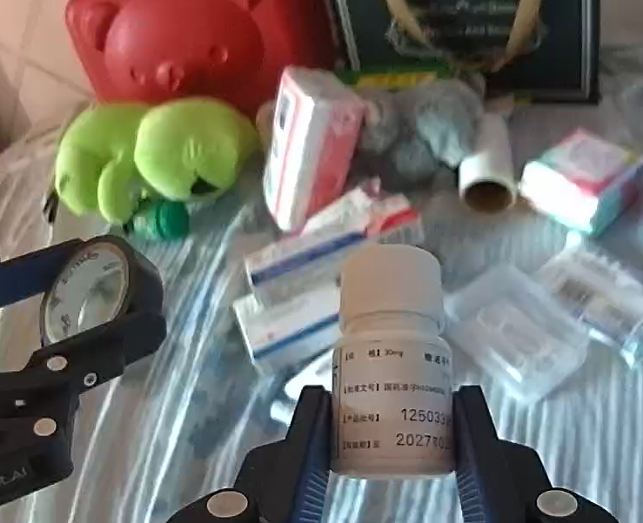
Does this frame include the dark gift bag? Answer yes or no.
Yes.
Where in the image can you see a cardboard tube?
x=485, y=172
So how far is the spot at x=386, y=208 from the white pill bottle near x=391, y=355?
Measured in 3D, the distance from the spot at x=386, y=208 to the white pill bottle near x=391, y=355 is 29 centimetres.
Locate the tape roll and estimate the distance from the camera (cm).
x=90, y=290, 21 centimetres
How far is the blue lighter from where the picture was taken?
The camera can't see the blue lighter from here.
